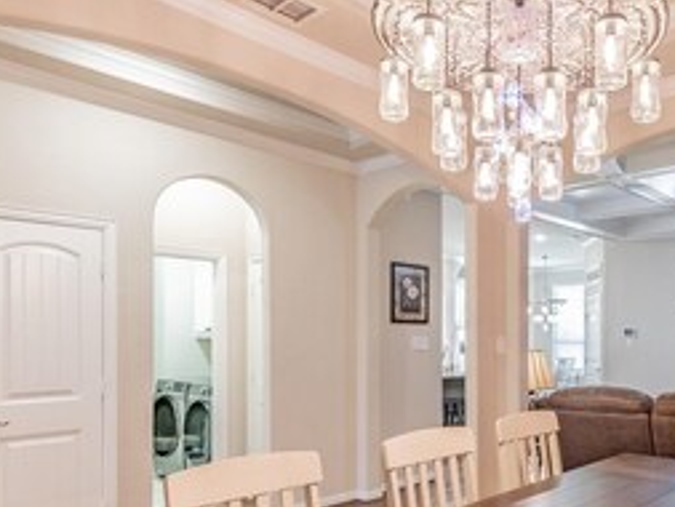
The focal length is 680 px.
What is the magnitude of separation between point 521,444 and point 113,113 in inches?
123

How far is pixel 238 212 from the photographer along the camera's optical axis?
5.81 metres

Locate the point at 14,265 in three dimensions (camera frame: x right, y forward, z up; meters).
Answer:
(-1.59, 4.06, -0.11)

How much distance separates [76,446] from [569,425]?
2813mm

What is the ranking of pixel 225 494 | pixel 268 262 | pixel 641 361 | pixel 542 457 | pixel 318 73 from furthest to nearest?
1. pixel 641 361
2. pixel 268 262
3. pixel 318 73
4. pixel 542 457
5. pixel 225 494

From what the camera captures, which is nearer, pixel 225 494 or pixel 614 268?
pixel 225 494

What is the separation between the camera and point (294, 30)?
3260 millimetres

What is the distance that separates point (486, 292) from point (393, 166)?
5.01 feet

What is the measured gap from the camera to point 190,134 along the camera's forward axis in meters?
4.73

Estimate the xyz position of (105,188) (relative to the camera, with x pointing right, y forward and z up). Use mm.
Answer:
(-1236, 4388, 323)

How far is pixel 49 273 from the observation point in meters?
4.15

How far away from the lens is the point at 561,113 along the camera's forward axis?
2130 mm

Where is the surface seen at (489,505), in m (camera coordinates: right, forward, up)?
(0.49, 2.05, -0.82)

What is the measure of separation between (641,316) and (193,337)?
5475mm

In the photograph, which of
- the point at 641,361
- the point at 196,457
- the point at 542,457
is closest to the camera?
the point at 542,457

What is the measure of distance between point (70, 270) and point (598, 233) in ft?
19.9

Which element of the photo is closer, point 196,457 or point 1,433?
point 1,433

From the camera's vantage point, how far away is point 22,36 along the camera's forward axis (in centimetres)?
385

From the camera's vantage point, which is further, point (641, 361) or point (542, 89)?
point (641, 361)

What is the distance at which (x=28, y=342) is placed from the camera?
4.05 meters

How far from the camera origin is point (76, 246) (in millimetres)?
4244

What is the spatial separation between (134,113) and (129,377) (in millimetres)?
1555

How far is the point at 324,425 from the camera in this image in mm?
5182
